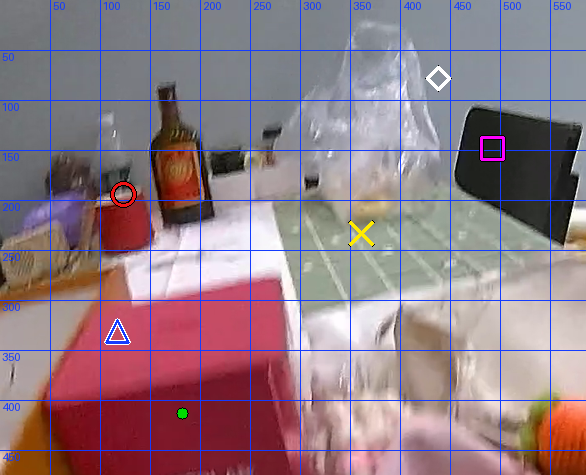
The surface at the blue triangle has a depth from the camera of 340mm.
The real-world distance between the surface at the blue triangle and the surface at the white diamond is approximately 1130mm.
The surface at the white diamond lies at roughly 1318mm from the camera.
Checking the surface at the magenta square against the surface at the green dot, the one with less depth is the surface at the green dot.
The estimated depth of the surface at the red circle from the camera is 1029mm.
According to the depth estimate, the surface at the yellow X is 865mm from the camera.
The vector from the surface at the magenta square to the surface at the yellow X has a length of 333mm.
